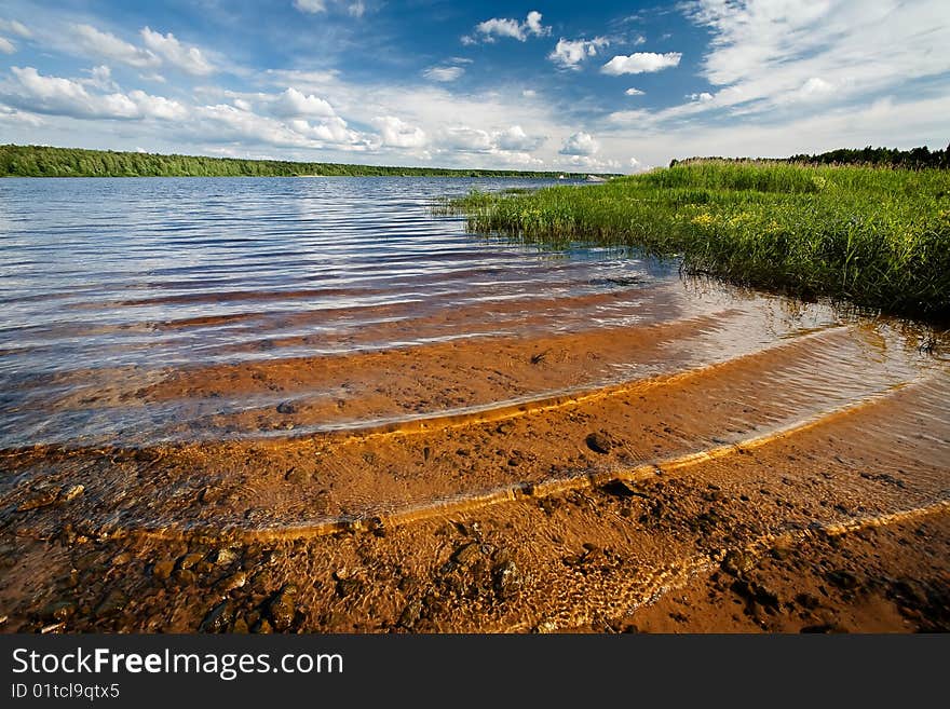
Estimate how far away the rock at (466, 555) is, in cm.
221.3
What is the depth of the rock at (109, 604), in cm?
192.7
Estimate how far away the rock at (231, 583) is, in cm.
203.3
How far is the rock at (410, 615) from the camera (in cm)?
189.1
